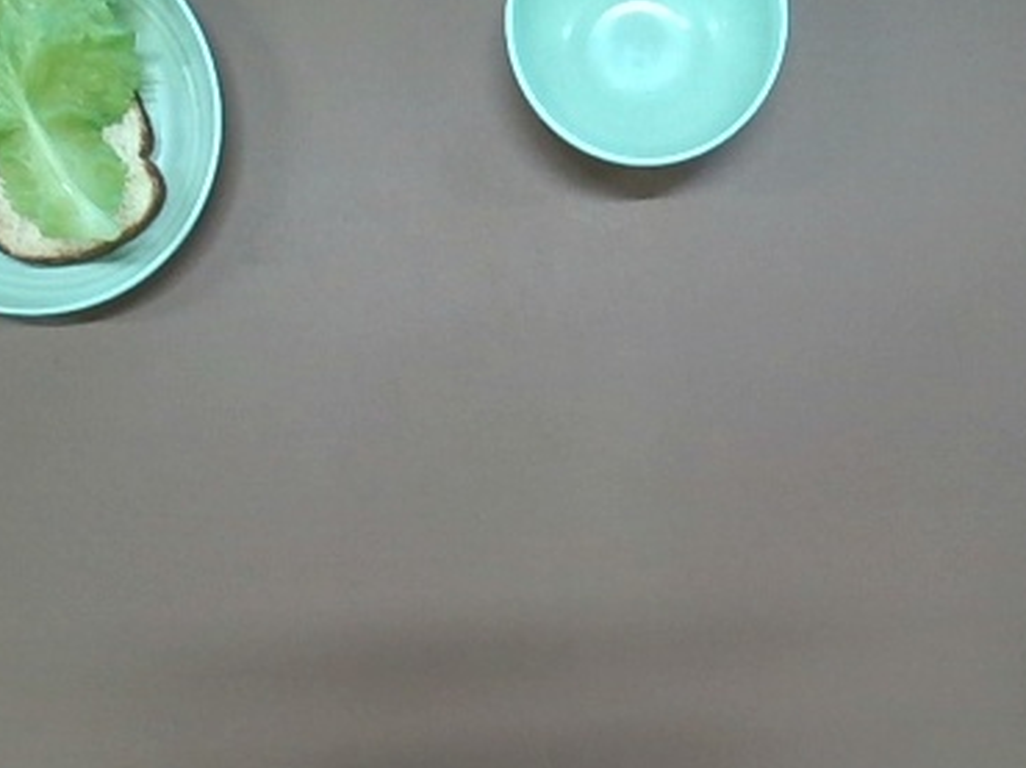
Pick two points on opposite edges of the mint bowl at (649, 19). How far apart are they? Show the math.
Physical size ~ 13.5 cm
Endpoints: (506, 19), (786, 19)
Size in pixels = 786 - 506 = 280 px
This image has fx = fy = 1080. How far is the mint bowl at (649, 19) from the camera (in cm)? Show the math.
Depth = focal length * physical size / size in pixels = 1080 * 13.5 / 280 = 52.1 cm
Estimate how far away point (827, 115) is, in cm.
56.8
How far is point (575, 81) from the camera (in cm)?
54.8
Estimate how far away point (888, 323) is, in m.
0.583
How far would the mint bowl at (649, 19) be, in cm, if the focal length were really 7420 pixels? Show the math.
Depth = focal length * physical size / size in pixels = 7420 * 13.5 / 280 = 357.8 cm
